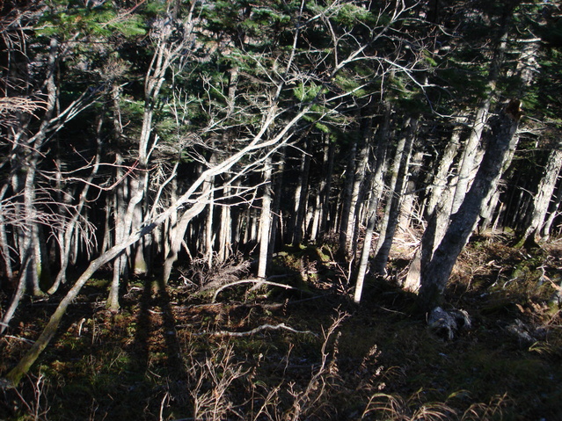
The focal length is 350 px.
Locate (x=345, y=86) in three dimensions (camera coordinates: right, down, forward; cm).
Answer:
(169, -326, 908)

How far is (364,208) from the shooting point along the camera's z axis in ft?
72.0

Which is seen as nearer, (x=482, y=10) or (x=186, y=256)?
(x=482, y=10)

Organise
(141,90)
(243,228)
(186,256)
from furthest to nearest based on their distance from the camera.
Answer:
(243,228)
(186,256)
(141,90)

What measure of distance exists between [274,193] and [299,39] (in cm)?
549

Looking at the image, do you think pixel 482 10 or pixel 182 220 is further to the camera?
pixel 182 220

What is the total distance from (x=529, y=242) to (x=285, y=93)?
13084 mm

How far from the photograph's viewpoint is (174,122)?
13266 millimetres

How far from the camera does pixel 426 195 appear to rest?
73.4 feet

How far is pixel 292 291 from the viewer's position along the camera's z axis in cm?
1100

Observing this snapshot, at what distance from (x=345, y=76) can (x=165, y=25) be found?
4703mm

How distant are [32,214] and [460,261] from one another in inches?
557

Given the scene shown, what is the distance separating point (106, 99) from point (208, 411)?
11899mm

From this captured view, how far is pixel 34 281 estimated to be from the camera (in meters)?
10.1

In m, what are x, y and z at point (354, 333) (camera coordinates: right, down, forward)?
(1.74, 2.91, 8.15)

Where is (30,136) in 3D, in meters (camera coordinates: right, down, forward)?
(-7.36, -2.17, 10.13)

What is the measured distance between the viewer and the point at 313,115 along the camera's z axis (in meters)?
10.4

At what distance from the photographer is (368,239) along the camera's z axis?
9.12 meters

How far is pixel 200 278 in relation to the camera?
36.1 feet

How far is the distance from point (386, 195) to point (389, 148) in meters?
7.27

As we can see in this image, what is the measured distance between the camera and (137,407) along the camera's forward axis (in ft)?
17.3

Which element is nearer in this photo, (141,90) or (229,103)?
(229,103)

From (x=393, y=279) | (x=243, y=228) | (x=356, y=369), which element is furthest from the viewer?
(x=243, y=228)
